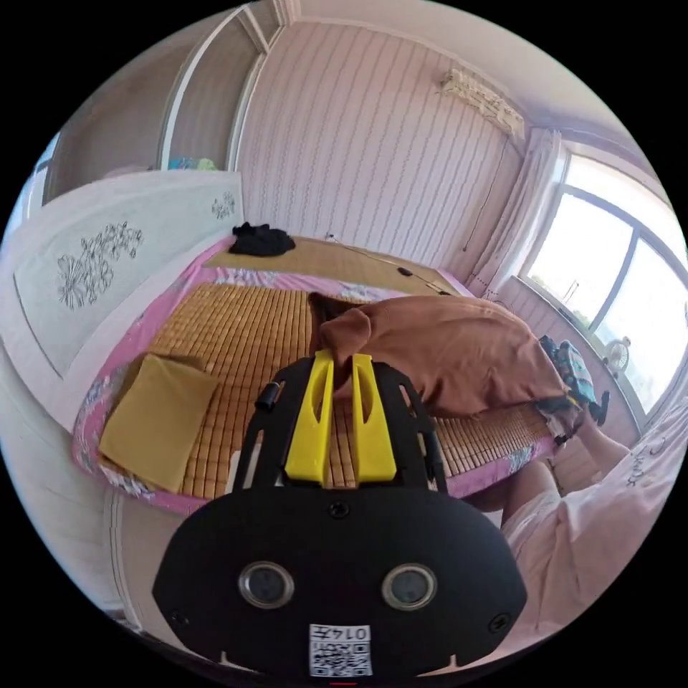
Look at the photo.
> I wonder if the spot at pixel (299,269) is further away from the camera than the spot at pixel (327,178).
No.
> Is it more than 4 feet from the camera to the spot at pixel (482,242)?
Yes.
> does the camera sit more than 8.1 feet from the spot at pixel (324,239)
No.
> Estimate how far from the lens the spot at pixel (404,275) is. (Unit: feet) Round it.
5
> The spot at pixel (222,441) or the spot at pixel (203,282): which one is farther away from the camera?
spot at pixel (203,282)
> Checking: how far is the spot at pixel (222,441) from the spot at pixel (404,275) in feet? Round it.
6
